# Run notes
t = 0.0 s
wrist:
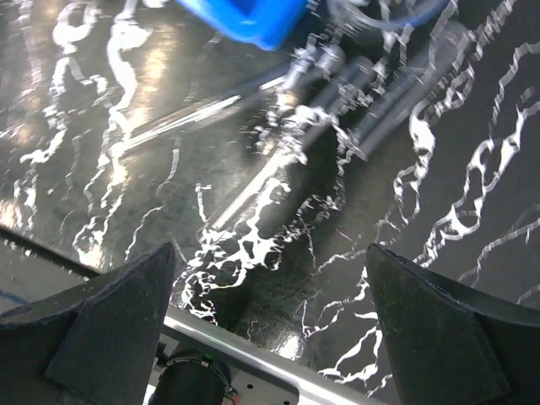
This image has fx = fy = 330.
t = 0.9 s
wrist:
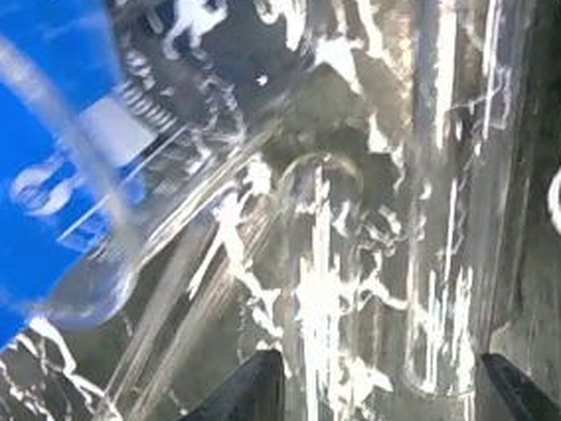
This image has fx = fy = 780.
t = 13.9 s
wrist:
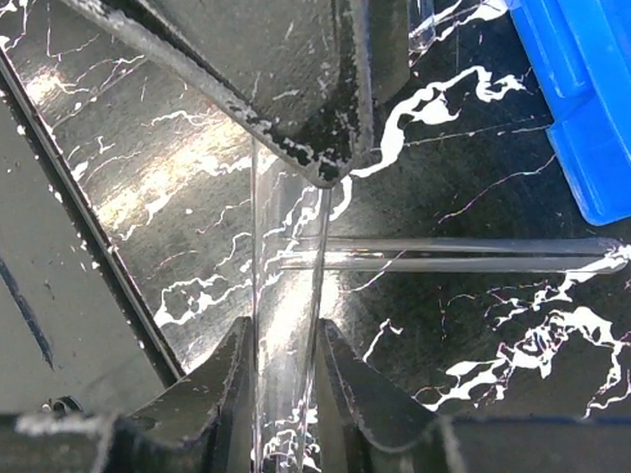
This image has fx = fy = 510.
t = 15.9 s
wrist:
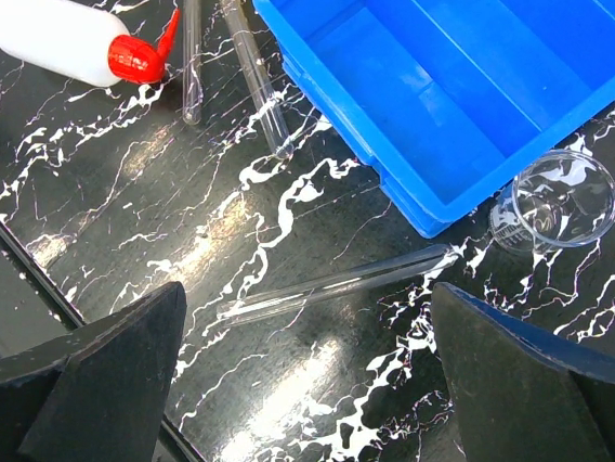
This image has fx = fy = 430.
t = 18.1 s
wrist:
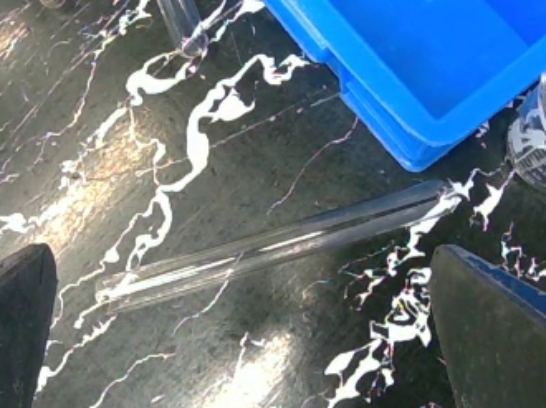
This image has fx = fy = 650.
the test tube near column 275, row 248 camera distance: 32.3 cm
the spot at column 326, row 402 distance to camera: 31.2 cm
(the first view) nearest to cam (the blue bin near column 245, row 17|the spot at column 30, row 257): The blue bin near column 245, row 17
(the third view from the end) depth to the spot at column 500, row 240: 26.9 cm
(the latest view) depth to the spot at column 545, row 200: 31.3 cm
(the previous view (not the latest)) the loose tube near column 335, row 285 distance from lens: 32.0 cm
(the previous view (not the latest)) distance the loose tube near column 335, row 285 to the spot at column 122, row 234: 18.2 cm
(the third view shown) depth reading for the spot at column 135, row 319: 29.9 cm
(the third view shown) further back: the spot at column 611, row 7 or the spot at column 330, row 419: The spot at column 611, row 7
